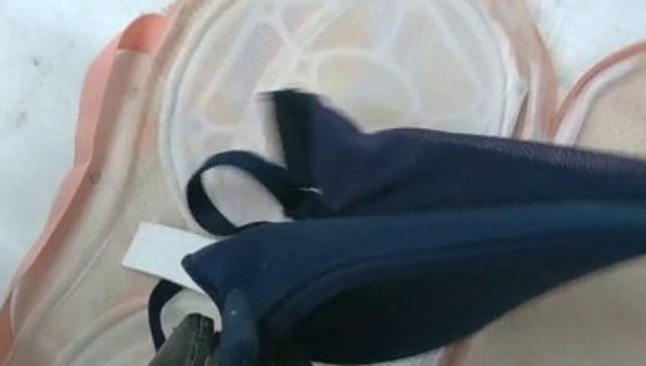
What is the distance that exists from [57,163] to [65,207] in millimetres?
24

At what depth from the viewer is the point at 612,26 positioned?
30.5 cm

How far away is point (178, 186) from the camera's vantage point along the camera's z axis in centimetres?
32.8

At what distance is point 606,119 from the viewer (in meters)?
0.295

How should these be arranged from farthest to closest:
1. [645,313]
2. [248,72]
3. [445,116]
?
[248,72] > [445,116] > [645,313]

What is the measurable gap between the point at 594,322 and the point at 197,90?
20.0 cm

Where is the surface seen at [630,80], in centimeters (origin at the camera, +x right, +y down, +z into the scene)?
(12.0, -4.0, 29.7)

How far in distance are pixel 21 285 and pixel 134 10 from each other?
5.90 inches

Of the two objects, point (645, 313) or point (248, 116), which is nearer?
point (645, 313)

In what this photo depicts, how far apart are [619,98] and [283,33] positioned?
146 millimetres

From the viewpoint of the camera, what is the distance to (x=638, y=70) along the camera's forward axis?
0.298 meters

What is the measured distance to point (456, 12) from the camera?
32.1 centimetres

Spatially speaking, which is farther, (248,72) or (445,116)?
(248,72)

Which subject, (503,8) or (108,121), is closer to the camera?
(503,8)

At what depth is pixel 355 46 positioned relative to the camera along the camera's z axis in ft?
1.074

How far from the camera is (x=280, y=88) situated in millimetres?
328

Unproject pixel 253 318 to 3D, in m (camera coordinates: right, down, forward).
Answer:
(-0.012, 0.023, 0.117)

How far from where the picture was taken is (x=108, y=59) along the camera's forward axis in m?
0.355

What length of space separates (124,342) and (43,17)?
18.2 centimetres

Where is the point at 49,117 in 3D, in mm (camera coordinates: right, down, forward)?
(-141, -34, 354)

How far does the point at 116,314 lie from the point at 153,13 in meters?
0.152

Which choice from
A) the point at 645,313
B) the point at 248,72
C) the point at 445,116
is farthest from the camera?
the point at 248,72

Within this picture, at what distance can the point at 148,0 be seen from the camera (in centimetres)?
36.0
